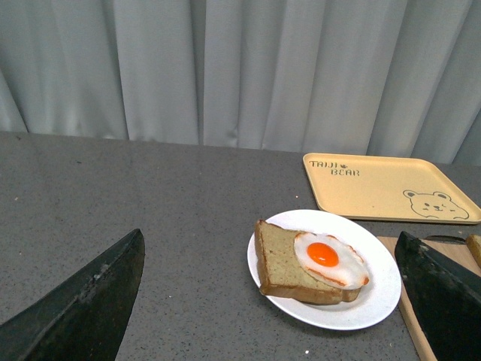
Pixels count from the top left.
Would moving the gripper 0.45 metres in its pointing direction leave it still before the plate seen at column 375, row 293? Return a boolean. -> false
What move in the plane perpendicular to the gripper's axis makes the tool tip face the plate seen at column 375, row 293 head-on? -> 0.161 metres to the right; 0.241 metres down
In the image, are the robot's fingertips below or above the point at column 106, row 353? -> above
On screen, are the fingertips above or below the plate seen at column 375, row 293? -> above
